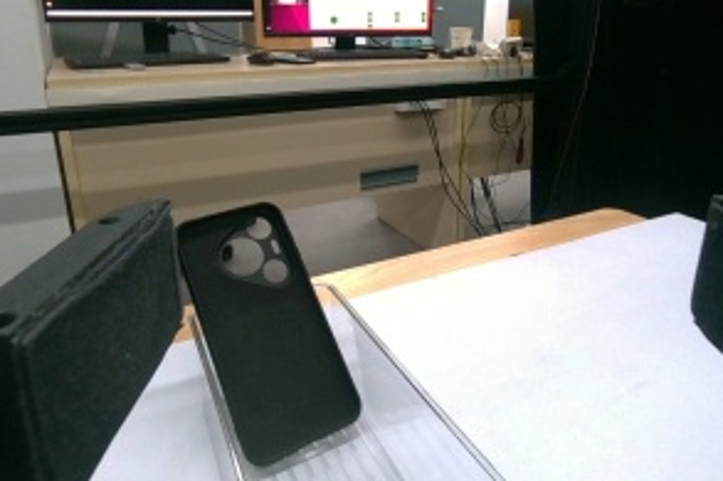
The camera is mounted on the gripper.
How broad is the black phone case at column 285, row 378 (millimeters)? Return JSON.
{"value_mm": 76}
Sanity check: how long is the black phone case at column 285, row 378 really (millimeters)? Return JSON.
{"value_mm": 162}
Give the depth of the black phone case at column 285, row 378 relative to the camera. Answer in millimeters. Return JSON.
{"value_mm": 341}
